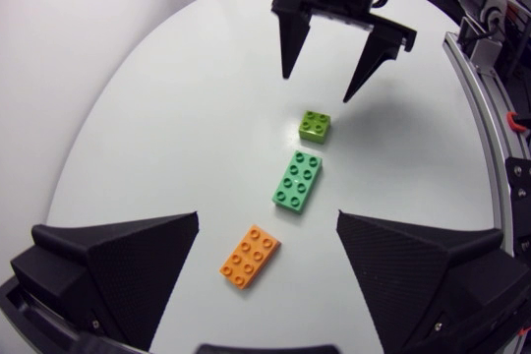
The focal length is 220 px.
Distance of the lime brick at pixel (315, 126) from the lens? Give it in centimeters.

Somewhere near 25.7 centimeters.

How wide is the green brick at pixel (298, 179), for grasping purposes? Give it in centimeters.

I'd estimate 3.4 centimeters.

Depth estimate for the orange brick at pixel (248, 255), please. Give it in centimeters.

About 20.8 centimeters from the camera.

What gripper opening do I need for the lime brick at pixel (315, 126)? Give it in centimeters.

Around 3.5 centimeters across.

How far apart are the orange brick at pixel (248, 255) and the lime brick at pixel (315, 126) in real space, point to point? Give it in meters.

They're about 0.161 meters apart.

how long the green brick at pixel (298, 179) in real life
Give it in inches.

Somewhere around 2.5 inches.

